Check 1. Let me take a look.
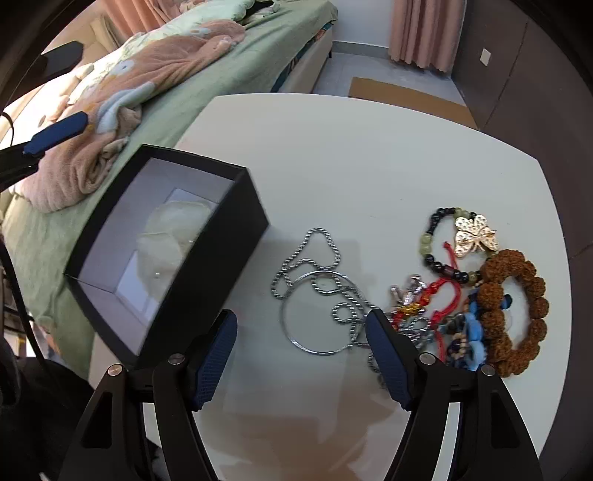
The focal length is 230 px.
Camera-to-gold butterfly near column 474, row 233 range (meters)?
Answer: 0.134 meters
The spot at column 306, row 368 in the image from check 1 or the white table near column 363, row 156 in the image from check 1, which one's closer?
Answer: the spot at column 306, row 368 in the image from check 1
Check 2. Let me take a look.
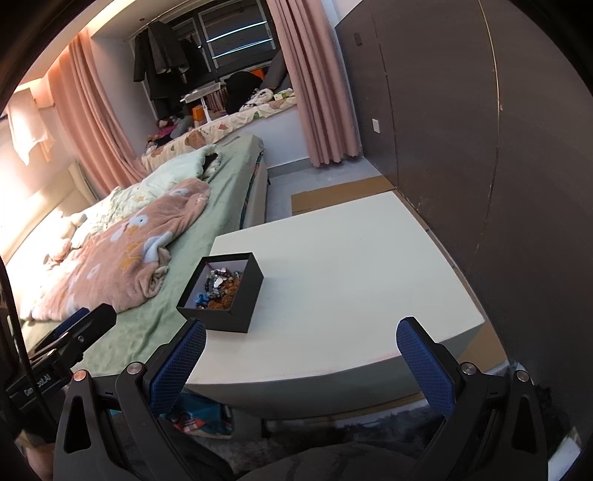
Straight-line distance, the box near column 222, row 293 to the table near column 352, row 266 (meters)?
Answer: 0.210 meters
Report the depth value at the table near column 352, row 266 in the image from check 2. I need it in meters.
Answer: 0.359 meters
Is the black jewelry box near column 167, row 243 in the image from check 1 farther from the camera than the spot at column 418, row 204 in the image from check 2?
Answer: no
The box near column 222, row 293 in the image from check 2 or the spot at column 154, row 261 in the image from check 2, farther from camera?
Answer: the spot at column 154, row 261 in the image from check 2
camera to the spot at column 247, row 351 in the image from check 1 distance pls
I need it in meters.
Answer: 0.130 meters
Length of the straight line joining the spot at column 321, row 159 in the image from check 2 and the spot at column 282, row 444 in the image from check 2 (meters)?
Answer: 1.785 meters
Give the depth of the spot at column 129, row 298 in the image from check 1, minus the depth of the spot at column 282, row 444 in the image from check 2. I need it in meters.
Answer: -0.335 meters
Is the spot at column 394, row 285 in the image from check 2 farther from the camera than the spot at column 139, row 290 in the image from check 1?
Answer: yes
